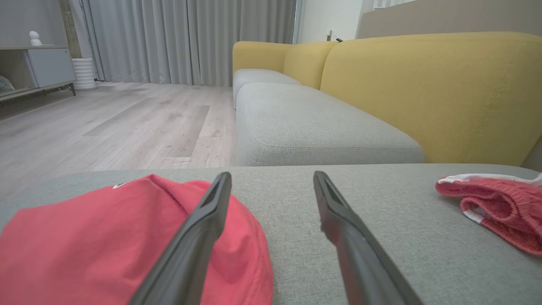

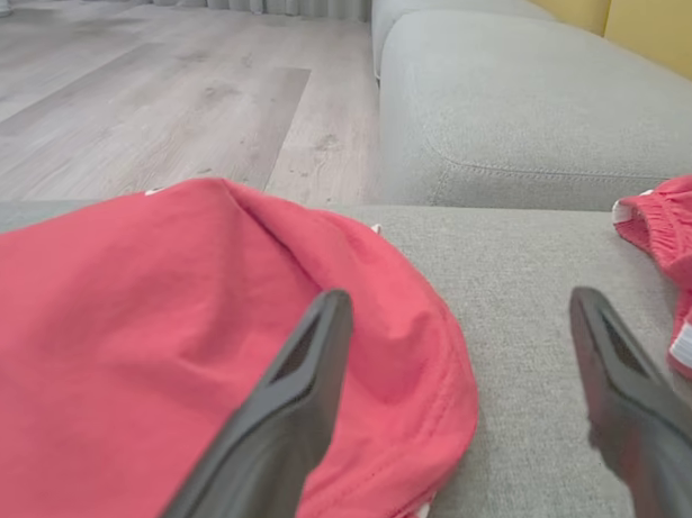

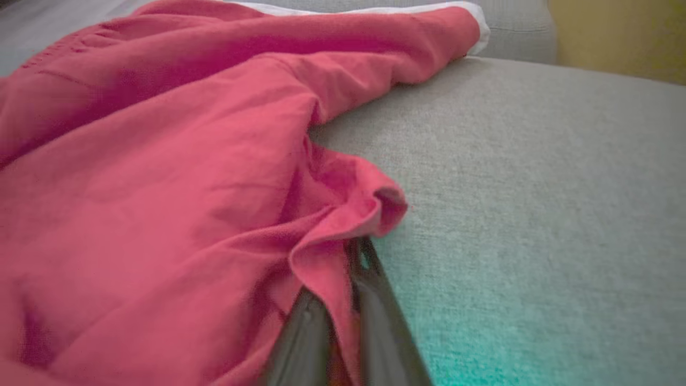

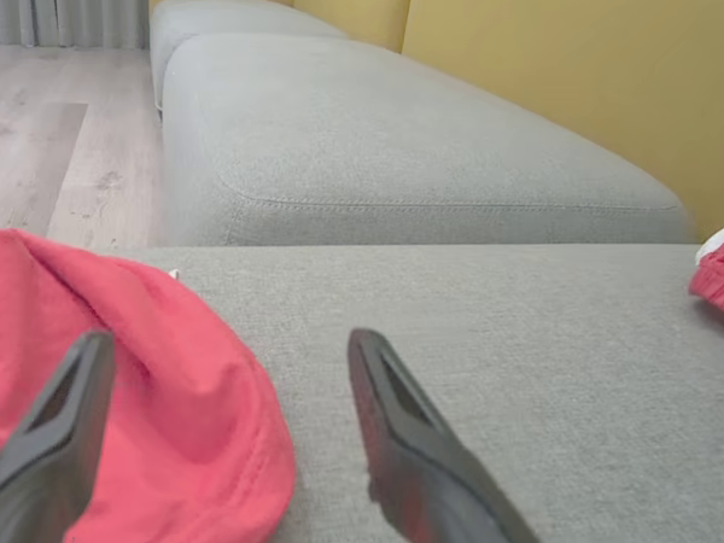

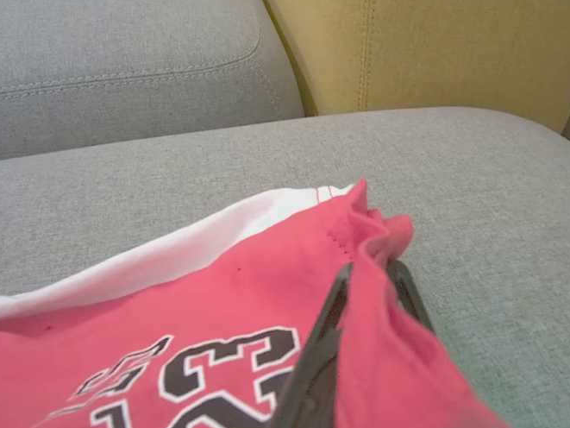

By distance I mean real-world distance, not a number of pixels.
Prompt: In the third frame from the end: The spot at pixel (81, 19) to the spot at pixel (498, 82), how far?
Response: 188.2 cm

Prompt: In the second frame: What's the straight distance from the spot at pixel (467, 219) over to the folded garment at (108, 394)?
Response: 25.0 cm

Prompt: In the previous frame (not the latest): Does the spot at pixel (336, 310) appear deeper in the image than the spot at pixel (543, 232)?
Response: No

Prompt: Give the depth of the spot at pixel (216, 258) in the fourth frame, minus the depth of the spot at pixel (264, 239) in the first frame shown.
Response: 16.8 cm

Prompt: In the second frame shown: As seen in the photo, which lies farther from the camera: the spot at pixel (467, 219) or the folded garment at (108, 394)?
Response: The spot at pixel (467, 219)

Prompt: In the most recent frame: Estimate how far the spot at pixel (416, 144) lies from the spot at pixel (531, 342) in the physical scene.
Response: 15.0 cm

